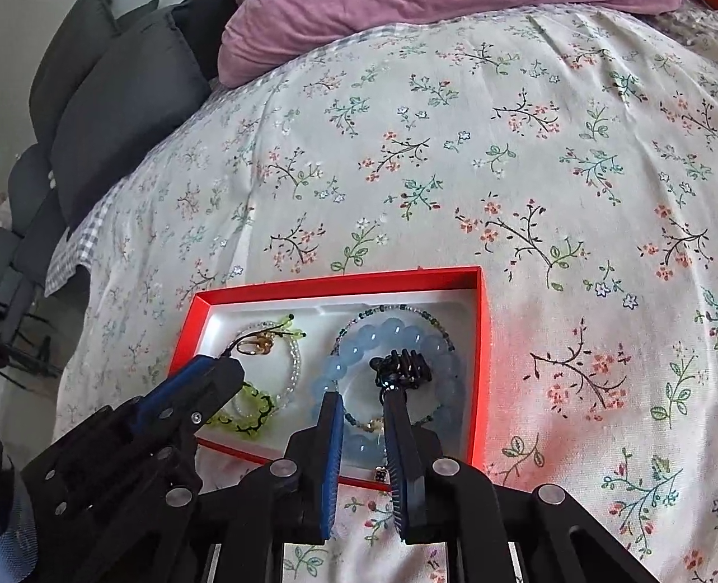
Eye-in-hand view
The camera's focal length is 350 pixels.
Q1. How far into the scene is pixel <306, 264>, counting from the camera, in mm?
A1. 252 millimetres

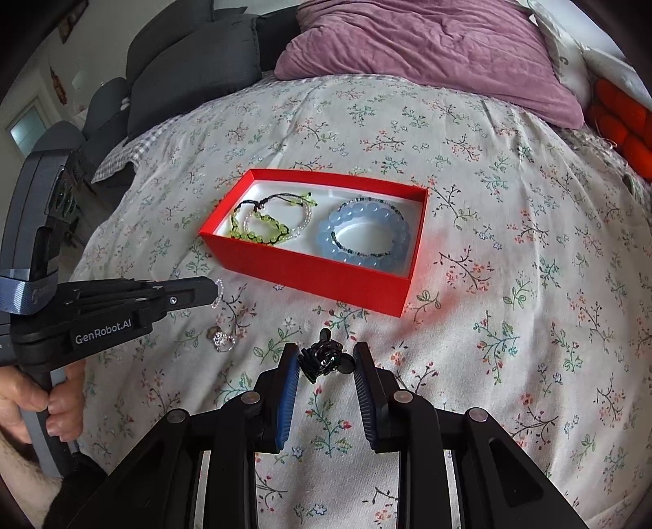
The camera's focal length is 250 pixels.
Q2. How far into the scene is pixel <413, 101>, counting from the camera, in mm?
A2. 307 millimetres

